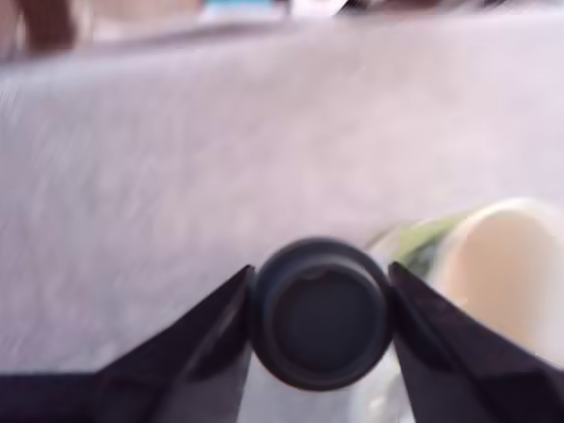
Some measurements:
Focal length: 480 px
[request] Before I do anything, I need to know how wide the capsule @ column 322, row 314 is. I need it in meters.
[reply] 0.033
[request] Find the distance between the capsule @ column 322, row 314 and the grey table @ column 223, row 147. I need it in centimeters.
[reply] 11.4
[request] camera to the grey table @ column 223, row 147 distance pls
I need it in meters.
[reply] 0.208
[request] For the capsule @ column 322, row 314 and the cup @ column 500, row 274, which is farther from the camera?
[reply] cup
